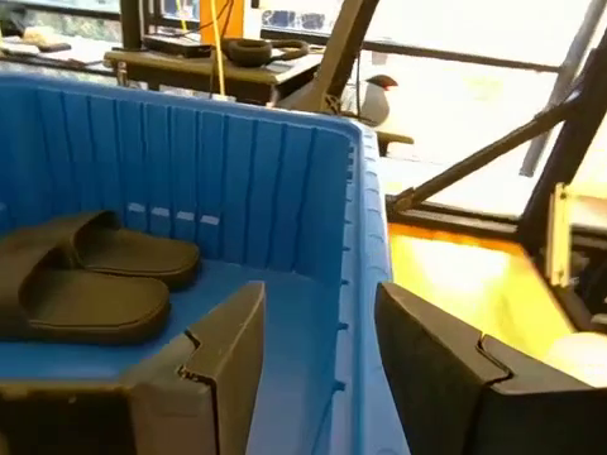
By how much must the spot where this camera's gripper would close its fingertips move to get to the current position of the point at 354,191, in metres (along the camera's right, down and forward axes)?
(0.031, -0.046, 0.187)

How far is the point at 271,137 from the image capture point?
1.487 ft

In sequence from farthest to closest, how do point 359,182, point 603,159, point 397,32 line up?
point 397,32 > point 603,159 > point 359,182

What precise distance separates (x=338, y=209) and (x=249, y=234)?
11.9 centimetres

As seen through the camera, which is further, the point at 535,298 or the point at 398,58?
the point at 398,58

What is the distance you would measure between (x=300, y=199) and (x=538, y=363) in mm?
423

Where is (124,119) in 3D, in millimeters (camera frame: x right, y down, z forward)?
(-209, -126, 467)

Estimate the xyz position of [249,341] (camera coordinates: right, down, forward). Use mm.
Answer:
(-11, 23, 81)

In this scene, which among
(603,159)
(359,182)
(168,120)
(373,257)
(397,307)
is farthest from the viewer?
(603,159)

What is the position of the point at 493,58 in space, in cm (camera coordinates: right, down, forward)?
(134.0, -119.2, 294.3)

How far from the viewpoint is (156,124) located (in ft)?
1.522

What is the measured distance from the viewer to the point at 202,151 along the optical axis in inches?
18.53

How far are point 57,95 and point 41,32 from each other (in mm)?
2282

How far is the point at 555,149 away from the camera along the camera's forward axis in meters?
0.621

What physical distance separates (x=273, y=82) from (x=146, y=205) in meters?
0.574

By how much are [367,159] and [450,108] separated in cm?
306.4

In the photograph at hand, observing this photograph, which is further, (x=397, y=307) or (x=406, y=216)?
(x=406, y=216)

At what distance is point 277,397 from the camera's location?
36.9 cm

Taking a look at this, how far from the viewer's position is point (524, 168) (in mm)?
702

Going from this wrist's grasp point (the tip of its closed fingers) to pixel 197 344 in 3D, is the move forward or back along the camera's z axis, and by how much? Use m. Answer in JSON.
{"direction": "back", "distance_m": 0.041}

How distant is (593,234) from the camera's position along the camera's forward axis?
0.759 m

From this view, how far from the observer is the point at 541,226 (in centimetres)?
67.7

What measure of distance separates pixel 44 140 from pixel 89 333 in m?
0.263

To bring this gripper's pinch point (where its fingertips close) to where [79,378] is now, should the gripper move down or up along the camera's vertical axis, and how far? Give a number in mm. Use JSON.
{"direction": "down", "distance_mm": 115}

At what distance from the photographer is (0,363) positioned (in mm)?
356

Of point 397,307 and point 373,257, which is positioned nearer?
point 397,307

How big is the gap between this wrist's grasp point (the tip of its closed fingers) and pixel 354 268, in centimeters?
10.2
